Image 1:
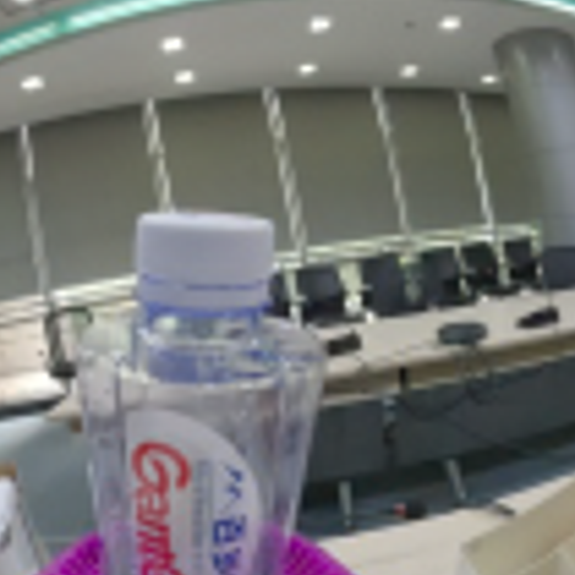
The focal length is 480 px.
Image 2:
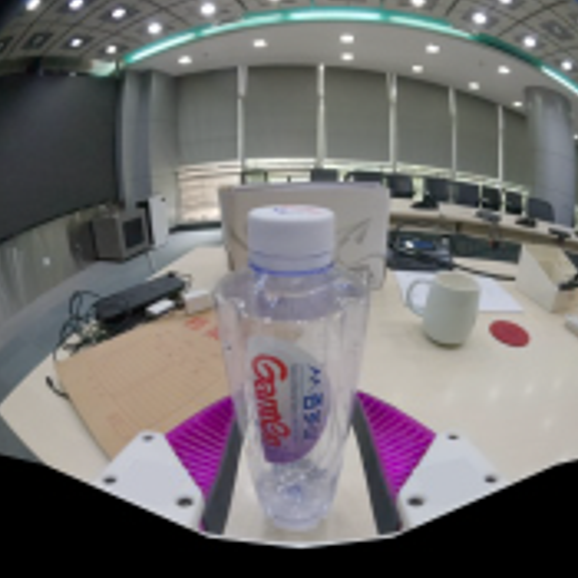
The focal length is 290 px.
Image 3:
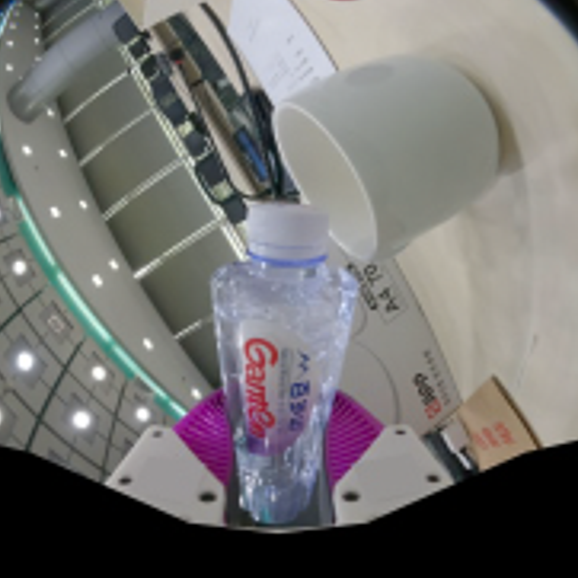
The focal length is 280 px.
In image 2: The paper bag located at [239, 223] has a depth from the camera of 0.5 m.
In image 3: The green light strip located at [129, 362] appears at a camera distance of 3.2 m.
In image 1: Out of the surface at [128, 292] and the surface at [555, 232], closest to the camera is the surface at [555, 232].
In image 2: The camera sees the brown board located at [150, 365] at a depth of 0.4 m.
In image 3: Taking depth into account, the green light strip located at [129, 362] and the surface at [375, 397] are 3.7 m apart.
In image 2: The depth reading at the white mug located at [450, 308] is 0.4 m.
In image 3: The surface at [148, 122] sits 4.1 m from the camera.
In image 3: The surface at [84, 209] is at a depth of 3.7 m.
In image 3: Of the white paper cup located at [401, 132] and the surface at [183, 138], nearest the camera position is the white paper cup located at [401, 132].
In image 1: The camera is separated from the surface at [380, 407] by 1.9 m.
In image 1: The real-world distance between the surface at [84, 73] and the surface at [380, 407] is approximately 3.6 m.
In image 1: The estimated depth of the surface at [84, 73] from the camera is 3.6 m.
